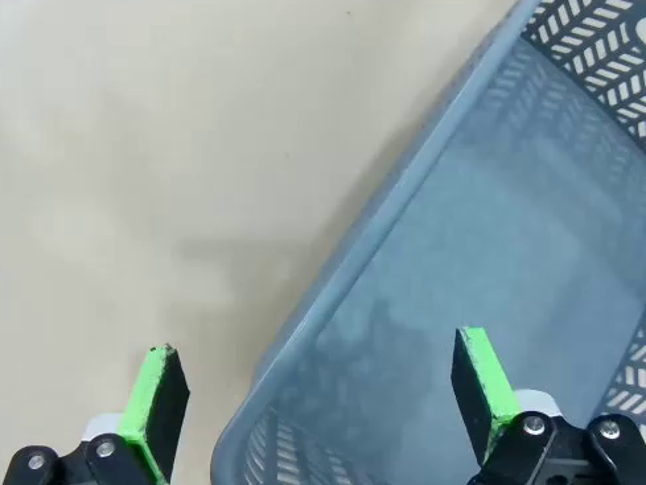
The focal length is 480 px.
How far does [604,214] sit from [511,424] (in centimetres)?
24.5

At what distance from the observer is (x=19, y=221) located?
23.0 centimetres

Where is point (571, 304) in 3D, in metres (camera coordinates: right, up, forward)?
(0.154, -0.040, 0.272)

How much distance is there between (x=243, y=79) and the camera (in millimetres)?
256

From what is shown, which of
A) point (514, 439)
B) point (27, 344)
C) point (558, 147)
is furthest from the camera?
point (558, 147)

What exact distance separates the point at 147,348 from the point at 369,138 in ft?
0.544

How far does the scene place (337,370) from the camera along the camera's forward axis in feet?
0.810

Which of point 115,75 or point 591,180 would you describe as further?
point 591,180

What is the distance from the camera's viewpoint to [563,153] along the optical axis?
27.9 cm

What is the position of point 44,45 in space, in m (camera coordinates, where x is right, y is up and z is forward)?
(-0.169, 0.116, 0.239)

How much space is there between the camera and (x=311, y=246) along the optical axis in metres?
0.254

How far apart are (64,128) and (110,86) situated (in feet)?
0.116

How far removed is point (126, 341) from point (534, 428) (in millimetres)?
208

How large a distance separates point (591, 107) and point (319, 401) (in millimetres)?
259

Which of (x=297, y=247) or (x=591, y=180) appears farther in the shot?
(x=591, y=180)

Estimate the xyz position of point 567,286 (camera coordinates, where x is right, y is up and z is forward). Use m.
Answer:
(0.151, -0.028, 0.272)

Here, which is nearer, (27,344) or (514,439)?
(514,439)

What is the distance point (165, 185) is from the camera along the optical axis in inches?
9.65

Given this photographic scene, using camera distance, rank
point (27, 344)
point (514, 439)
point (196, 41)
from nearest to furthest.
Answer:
point (514, 439) → point (27, 344) → point (196, 41)

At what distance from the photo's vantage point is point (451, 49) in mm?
277

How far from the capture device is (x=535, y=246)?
0.887ft

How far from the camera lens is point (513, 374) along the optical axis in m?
0.262

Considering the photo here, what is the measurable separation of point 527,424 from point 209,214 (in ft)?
0.639
